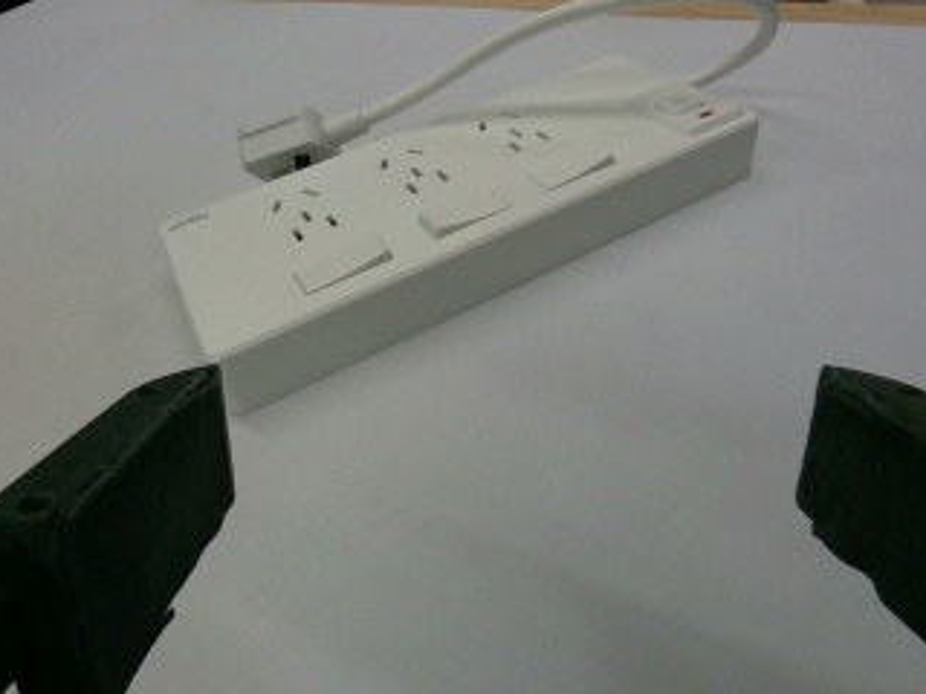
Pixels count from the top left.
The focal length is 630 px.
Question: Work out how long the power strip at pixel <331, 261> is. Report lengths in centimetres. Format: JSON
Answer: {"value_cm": 20.6}

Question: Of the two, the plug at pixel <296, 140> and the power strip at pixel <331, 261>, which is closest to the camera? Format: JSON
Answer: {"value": "power strip"}

